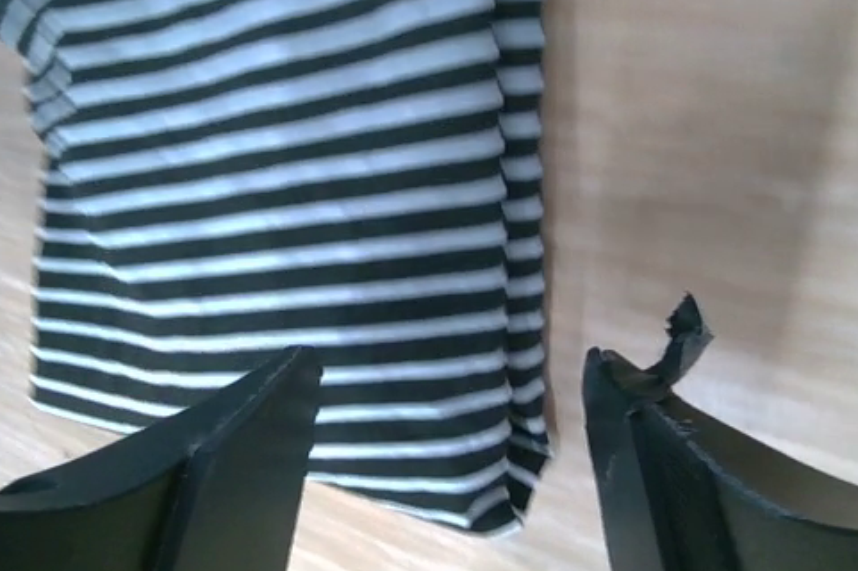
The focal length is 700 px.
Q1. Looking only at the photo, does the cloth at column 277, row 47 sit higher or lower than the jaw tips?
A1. higher

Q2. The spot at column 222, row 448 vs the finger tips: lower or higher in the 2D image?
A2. lower

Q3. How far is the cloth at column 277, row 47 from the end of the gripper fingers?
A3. 8.5 centimeters

